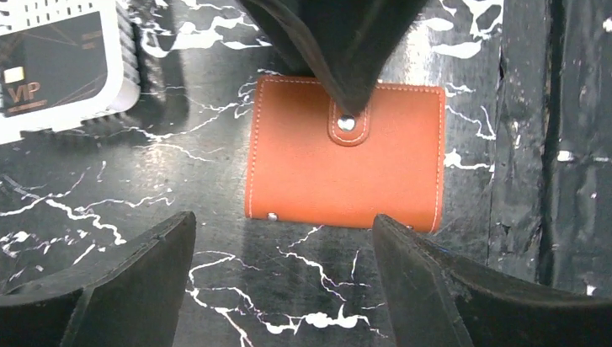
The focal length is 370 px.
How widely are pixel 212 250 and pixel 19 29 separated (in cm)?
19.1

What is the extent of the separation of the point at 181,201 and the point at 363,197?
0.353 feet

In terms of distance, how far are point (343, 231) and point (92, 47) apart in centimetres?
18.7

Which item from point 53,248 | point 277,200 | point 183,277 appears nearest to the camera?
point 183,277

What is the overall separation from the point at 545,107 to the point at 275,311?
0.195 metres

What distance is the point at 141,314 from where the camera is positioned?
94 mm

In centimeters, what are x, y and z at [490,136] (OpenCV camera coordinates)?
(10.3, -2.1, 20.9)

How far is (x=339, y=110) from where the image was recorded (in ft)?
0.644

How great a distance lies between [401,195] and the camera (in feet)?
0.637

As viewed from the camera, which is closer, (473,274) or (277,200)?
(473,274)

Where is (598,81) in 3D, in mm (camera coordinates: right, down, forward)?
(165, -52, 212)

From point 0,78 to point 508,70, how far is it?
1.016 feet

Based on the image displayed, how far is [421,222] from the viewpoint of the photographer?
0.194 meters

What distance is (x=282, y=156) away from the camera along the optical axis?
19.9 cm

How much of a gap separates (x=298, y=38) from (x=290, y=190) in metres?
0.091

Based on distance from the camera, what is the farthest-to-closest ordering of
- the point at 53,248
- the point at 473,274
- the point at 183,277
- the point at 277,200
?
the point at 53,248, the point at 277,200, the point at 183,277, the point at 473,274

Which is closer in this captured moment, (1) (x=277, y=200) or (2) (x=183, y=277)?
(2) (x=183, y=277)

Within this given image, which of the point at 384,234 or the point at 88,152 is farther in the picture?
the point at 88,152

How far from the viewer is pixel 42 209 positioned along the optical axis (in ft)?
0.725

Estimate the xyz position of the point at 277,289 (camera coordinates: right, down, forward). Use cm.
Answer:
(-1.7, 6.7, 21.0)

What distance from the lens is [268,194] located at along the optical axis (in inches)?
7.80

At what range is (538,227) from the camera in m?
0.211

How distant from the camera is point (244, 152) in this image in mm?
216
